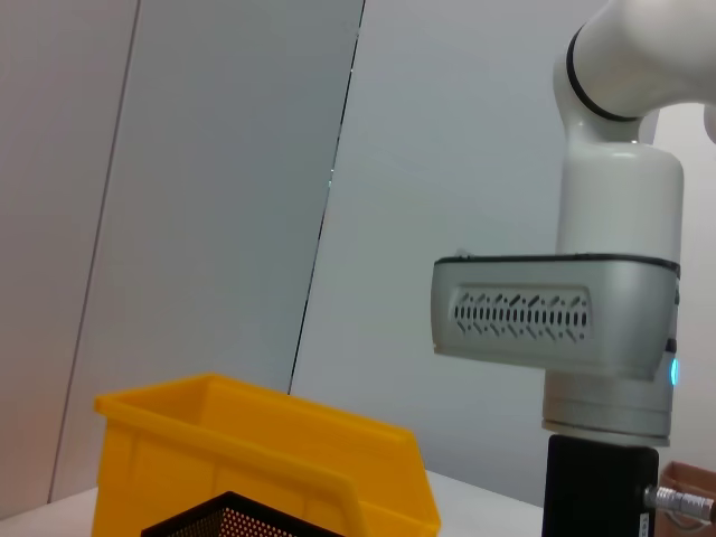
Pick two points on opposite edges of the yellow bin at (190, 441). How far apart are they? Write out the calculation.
Physical size: about 22.4 cm
Opposite edges: (102, 455), (420, 455)
Apparent size = 420 - 102 = 318 px
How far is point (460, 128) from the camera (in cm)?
90.4
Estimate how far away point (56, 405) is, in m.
0.537
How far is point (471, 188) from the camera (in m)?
0.903
